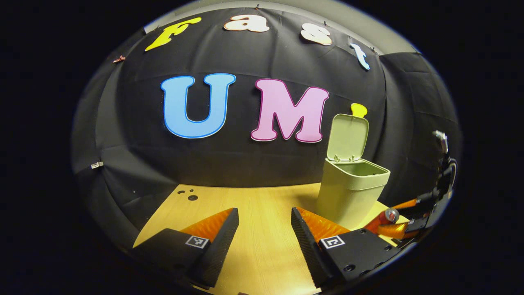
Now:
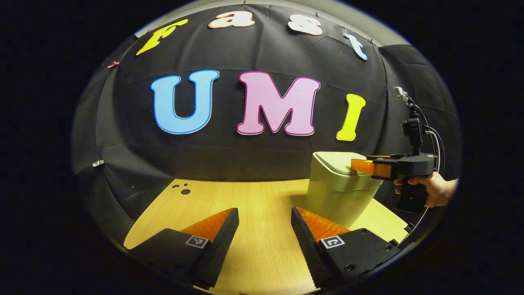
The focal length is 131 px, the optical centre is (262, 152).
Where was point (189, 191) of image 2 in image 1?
[196, 197]
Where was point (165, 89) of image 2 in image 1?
[177, 90]
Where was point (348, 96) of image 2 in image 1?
[352, 105]
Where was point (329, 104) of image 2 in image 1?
[336, 112]
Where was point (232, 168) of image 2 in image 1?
[242, 174]
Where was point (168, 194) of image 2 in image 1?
[174, 200]
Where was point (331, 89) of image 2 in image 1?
[338, 98]
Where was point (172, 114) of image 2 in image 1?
[184, 117]
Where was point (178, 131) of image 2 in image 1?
[189, 135]
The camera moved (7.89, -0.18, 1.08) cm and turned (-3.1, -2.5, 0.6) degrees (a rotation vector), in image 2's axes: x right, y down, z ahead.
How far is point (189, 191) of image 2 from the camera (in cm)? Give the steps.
Same point in image 1: (196, 197)
Lens distortion: too large to triangulate
Depth ≈ 58.7 cm
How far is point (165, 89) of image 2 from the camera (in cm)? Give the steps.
Same point in image 1: (177, 90)
Lens distortion: too large to triangulate
Depth ≈ 39.2 cm
